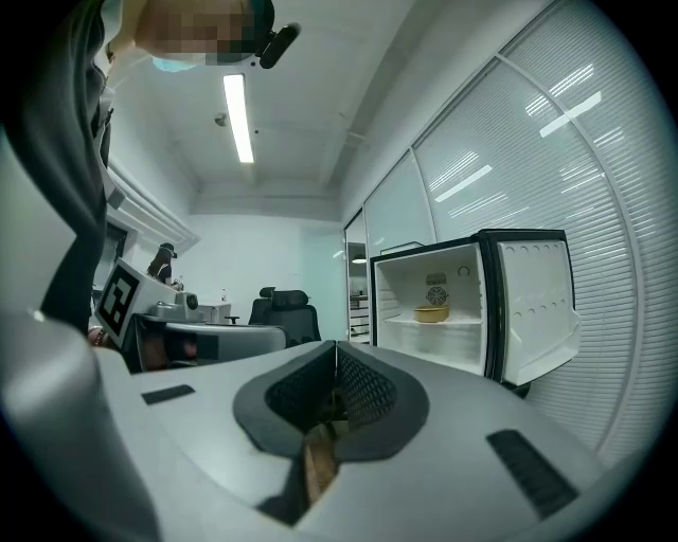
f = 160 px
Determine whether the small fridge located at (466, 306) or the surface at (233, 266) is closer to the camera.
The small fridge located at (466, 306).
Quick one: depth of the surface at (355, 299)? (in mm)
About 2816 mm.
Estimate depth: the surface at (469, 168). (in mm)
About 766 mm.
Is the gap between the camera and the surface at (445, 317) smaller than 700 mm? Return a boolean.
True
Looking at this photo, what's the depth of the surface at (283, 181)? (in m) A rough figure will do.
About 2.85 m.
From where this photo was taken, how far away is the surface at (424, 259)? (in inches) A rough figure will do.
About 22 in.
